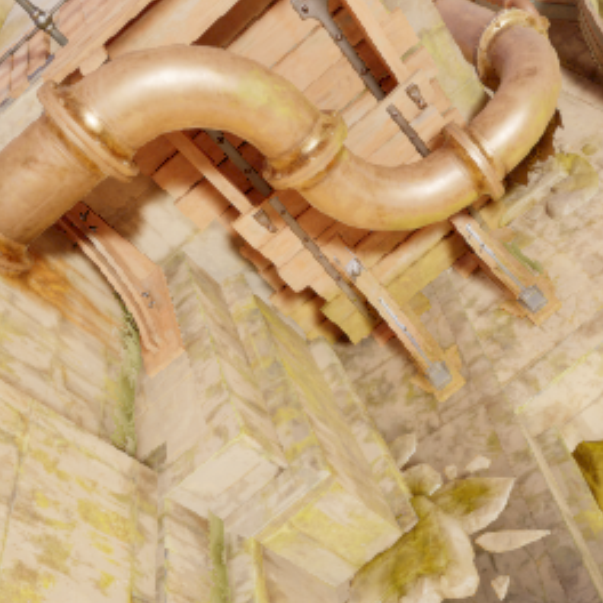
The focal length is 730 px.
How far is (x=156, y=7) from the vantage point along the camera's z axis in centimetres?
548

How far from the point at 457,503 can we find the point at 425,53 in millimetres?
3760

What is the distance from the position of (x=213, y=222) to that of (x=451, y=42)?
257 centimetres

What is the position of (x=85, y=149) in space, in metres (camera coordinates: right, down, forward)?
(-1.28, -0.91, 5.11)

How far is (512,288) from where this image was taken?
6245 millimetres

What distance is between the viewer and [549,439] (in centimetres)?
560

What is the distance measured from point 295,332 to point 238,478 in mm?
2840

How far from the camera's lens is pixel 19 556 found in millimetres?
3640

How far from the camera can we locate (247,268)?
23.0 feet

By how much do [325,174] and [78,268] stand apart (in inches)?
83.7

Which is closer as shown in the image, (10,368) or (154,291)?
(10,368)

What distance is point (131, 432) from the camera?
17.5ft

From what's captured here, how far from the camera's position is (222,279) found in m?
7.02

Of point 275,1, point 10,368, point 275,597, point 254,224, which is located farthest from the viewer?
point 254,224

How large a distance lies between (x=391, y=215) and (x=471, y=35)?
2.36 metres

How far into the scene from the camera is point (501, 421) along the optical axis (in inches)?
217

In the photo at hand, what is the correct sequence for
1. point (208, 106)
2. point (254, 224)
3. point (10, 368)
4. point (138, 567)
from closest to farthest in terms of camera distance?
1. point (138, 567)
2. point (10, 368)
3. point (208, 106)
4. point (254, 224)

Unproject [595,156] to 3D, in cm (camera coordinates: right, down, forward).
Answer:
(283, -139, 682)

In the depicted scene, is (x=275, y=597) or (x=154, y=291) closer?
(x=275, y=597)

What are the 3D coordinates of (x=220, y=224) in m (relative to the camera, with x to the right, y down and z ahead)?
(-0.64, -0.62, 6.77)

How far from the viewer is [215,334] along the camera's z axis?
5.71 m

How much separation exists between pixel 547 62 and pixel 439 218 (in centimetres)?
160

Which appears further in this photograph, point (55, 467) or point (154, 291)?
point (154, 291)
